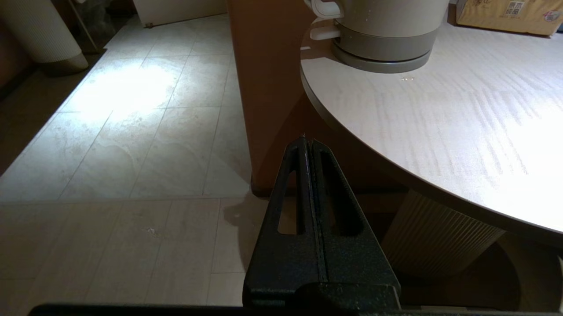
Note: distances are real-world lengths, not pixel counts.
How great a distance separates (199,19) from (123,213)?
162.9cm

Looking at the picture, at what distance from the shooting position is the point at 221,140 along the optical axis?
1.279 metres

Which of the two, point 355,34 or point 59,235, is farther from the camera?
point 59,235

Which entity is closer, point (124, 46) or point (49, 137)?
point (49, 137)

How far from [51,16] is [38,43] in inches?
6.04

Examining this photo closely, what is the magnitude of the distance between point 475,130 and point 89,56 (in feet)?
7.096

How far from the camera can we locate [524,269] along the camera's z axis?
89.8cm

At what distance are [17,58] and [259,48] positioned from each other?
5.681ft

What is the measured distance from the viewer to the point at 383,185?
3.468ft

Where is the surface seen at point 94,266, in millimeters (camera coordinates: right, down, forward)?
(-616, 346, 928)

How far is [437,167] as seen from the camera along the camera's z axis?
0.266 metres

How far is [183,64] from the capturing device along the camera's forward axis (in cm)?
170.8

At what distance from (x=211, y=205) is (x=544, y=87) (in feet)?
3.143

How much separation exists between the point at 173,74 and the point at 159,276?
1.156m

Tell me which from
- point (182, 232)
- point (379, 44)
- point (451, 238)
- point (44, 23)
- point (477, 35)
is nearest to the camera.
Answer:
point (379, 44)

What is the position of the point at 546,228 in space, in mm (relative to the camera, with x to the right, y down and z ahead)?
(208, 54, 226)

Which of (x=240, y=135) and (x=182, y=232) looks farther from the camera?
(x=240, y=135)

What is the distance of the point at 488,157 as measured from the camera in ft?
0.892

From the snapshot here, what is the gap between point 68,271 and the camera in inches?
36.24

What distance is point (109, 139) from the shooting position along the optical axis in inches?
51.16

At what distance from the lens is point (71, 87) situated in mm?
1582

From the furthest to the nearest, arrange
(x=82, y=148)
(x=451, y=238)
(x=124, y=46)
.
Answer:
(x=124, y=46), (x=82, y=148), (x=451, y=238)

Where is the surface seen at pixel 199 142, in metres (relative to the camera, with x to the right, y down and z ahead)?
(-0.371, -0.079, 1.274)
